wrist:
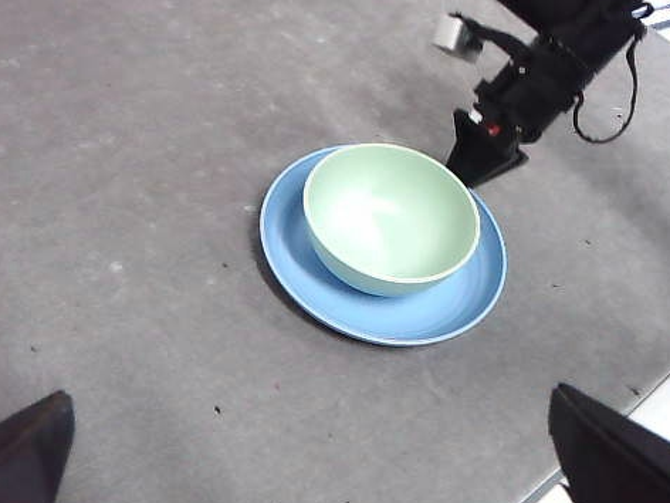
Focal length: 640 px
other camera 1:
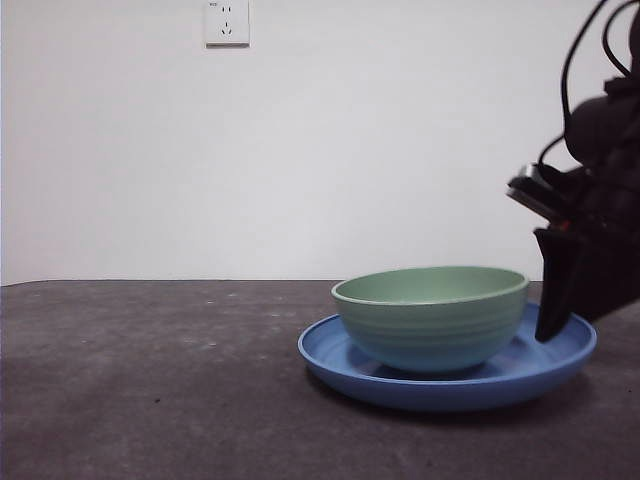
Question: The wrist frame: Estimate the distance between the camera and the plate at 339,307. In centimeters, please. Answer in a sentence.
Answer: The plate at 339,307 sits about 48.0 cm away.

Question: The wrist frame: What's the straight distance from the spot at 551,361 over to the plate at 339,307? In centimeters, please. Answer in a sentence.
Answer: It comes to 17.1 cm.

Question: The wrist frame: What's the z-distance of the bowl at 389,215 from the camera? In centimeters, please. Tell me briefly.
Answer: Roughly 55.1 cm.

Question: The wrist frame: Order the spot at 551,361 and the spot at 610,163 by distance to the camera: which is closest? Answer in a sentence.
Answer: The closer one is the spot at 551,361.

